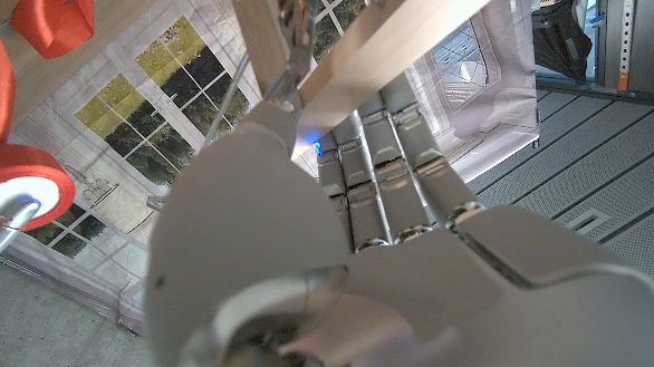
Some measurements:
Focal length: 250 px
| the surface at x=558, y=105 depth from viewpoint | 178.1 cm |
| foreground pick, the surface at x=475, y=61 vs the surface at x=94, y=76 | The surface at x=94, y=76 |
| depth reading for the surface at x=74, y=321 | 80.1 cm |
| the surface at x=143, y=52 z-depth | 56.2 cm |
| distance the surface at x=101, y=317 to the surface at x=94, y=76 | 77.9 cm |
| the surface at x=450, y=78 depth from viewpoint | 70.6 cm |
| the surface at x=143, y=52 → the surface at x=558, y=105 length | 239.4 cm |
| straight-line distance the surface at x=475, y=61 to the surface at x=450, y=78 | 7.8 cm |
